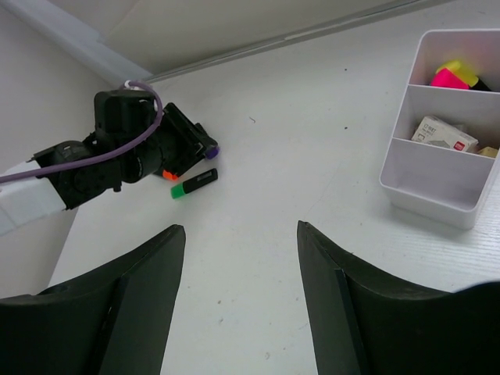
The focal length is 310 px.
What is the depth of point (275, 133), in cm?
53.7
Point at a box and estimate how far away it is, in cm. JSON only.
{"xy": [437, 191], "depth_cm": 36.1}
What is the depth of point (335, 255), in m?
0.099
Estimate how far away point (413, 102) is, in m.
0.329
